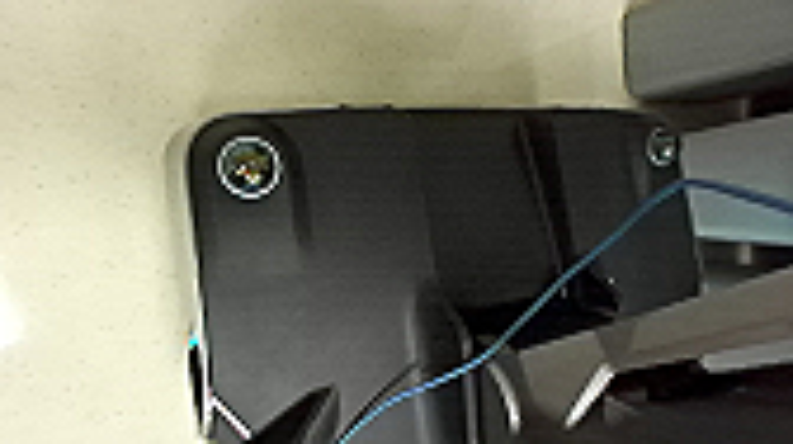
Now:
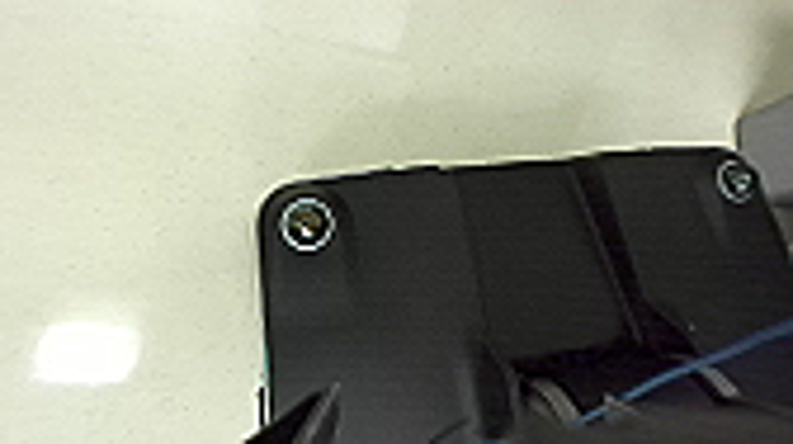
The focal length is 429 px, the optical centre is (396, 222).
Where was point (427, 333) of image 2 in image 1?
[379, 288]
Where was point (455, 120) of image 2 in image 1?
[397, 49]
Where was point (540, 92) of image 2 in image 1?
[484, 28]
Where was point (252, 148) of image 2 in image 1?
[159, 56]
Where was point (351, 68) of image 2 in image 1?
out of view
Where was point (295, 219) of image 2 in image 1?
[235, 162]
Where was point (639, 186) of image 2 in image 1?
[583, 145]
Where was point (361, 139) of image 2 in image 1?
[293, 59]
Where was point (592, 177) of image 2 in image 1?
[541, 131]
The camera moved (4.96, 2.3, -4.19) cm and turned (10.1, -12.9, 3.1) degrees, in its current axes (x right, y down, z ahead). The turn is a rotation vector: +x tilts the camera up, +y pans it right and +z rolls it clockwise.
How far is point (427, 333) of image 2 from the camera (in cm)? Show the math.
In image 1: (379, 288)
Lens distortion: small
Without the rotation = (379, 288) rotated by (-10.1, 12.9, -3.1) degrees = (484, 369)
Disparity in x = 484 − 427 = 57 px
Pixels from centre = 484 − 396 = 88 px
Depth = (focal length × move right − pixels from centre × move ahead) / disparity = (429 × 4.96 − 88 × (-4.19)) / 57 = (2127.84 − (-368.72)) / 57 = 2496.56 / 57 = 43.8 cm
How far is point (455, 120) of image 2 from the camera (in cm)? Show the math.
In image 1: (397, 49)
Lens distortion: small
Without the rotation = (397, 49) rotated by (-10.1, 12.9, -3.1) degrees = (486, 127)
Disparity in x = 486 − 455 = 31 px
Pixels from centre = 486 − 396 = 90 px
Depth = (focal length × move right − pixels from centre × move ahead) / disparity = (429 × 4.96 − 90 × (-4.19)) / 31 = (2127.84 − (-377.1)) / 31 = 2504.94 / 31 = 80.8 cm
